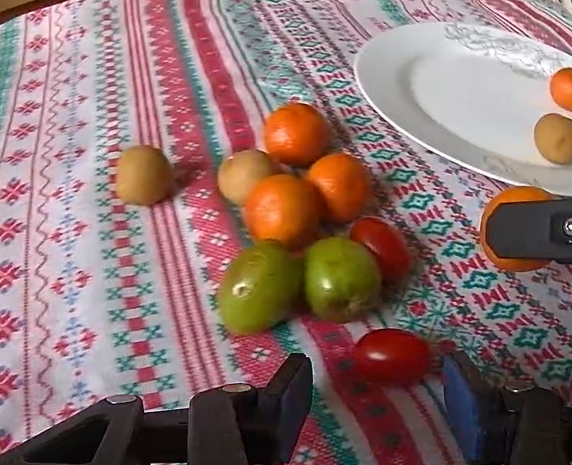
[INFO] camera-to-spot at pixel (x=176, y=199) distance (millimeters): 245
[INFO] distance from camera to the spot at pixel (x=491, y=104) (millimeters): 308
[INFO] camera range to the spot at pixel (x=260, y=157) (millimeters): 233
